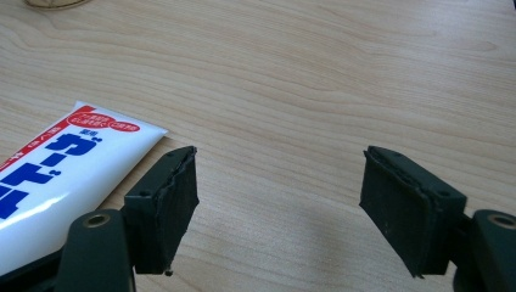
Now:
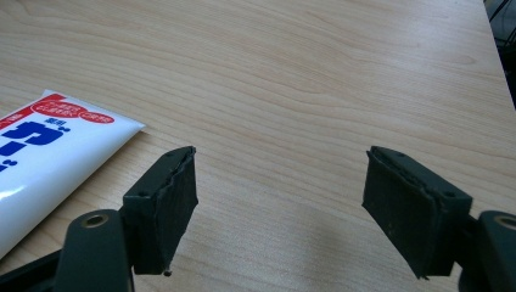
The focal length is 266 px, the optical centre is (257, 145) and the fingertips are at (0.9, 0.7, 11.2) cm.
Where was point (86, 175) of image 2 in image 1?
[118, 180]
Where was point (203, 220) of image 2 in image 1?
[225, 218]
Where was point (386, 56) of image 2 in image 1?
[400, 48]
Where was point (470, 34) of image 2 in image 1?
[491, 18]
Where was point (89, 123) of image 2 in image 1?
[118, 132]
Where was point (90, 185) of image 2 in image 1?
[122, 189]
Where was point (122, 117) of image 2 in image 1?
[146, 124]
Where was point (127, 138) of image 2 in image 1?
[152, 144]
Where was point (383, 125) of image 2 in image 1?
[398, 120]
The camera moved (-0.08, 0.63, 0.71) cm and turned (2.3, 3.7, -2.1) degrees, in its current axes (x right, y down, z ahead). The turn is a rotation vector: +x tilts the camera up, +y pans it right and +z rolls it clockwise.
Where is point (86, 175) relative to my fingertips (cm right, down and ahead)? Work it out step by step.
In image 1: (118, 180)
Lens distortion: small
With the camera's turn undone = (118, 180) rotated by (-2.3, -3.7, 2.1) degrees = (93, 187)
Disparity in y = 187 - 175 = 12 px
Pixels from centre = 187 - 145 = 42 px
Depth = (focal length * move down - pixels from centre * move ahead) / disparity = (266 * 0.63 - 42 * 0.71) / 12 = (167.58 - 29.82) / 12 = 137.76 / 12 = 11.5 cm
Right of the camera = (x - centre x) * depth / focal length = (86 - 257) * 11.5 / 266 = -7.4 cm
Down from the camera = (y - centre y) * depth / focal length = (175 - 145) * 11.5 / 266 = 1.3 cm
Offset = (right, down, depth) - fingertips = (-7.4, 1.3, 11.5) - (0.9, 0.7, 11.2) = (-8.3, 0.6, 0.3) cm
If I closed now, would that point be between the fingertips? no
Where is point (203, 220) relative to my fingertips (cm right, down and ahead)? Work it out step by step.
In image 1: (225, 218)
Lens distortion: small, but the point shifts too little to triangulate reliably
Estimated depth ≈ 11.9 cm
Right of the camera = (x - centre x) * depth / focal length = (203 - 257) * 11.9 / 266 = -2.4 cm
Down from the camera = (y - centre y) * depth / focal length = (220 - 145) * 11.9 / 266 = 3.4 cm
Offset = (right, down, depth) - fingertips = (-2.4, 3.4, 11.9) - (0.9, 0.7, 11.2) = (-3.3, 2.7, 0.7) cm
If I closed now, would that point be between the fingertips? no
